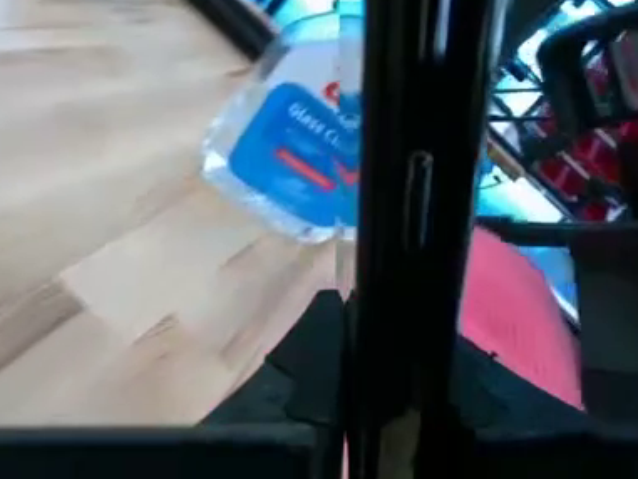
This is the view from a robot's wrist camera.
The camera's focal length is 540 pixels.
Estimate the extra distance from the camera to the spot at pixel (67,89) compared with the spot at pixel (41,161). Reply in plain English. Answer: Around 5.6 cm deeper.
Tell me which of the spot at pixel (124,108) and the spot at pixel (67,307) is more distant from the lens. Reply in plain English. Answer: I'd go with the spot at pixel (124,108).
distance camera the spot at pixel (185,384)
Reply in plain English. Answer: Maybe 23.7 cm.
